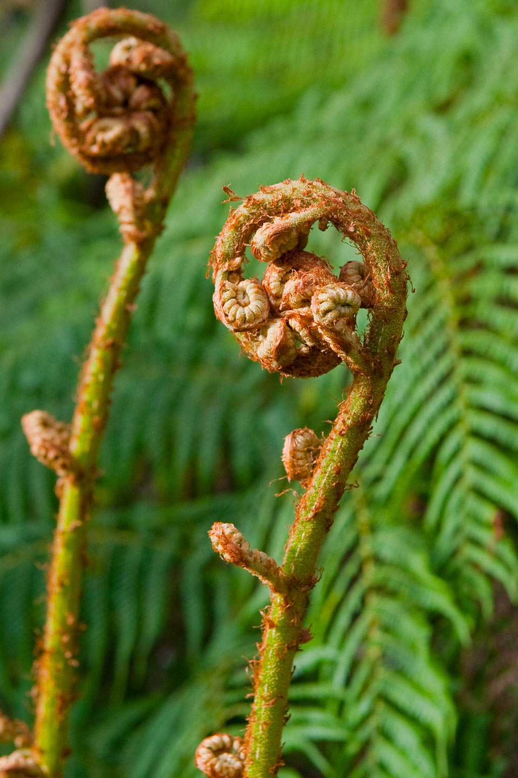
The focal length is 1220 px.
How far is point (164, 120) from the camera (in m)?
0.468
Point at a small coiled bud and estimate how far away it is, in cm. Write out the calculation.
Position in the image: (245, 555)
Endpoints: (210, 527), (285, 586)
Apparent size = √((285 - 210)² + (586 - 527)²) = 95 px
True size ≈ 2.7 cm
Depth = focal length · true size / apparent size = 1220 · 2.7 / 95 = 34.7 cm
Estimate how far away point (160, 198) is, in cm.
46.0
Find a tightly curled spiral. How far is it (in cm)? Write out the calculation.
Position in the image: (295, 279)
Endpoints: (284, 181), (304, 376)
Apparent size = √((304 - 284)² + (376 - 181)²) = 196 px
True size ≈ 5.8 cm
Depth = focal length · true size / apparent size = 1220 · 5.8 / 196 = 36.1 cm
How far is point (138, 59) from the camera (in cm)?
46.6
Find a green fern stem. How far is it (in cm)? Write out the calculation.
Position in the image: (78, 507)
Endpoints: (43, 764), (124, 247)
Apparent size = √((124 - 43)² + (764 - 247)²) = 523 px
True size ≈ 19.4 cm
Depth = focal length · true size / apparent size = 1220 · 19.4 / 523 = 45.3 cm
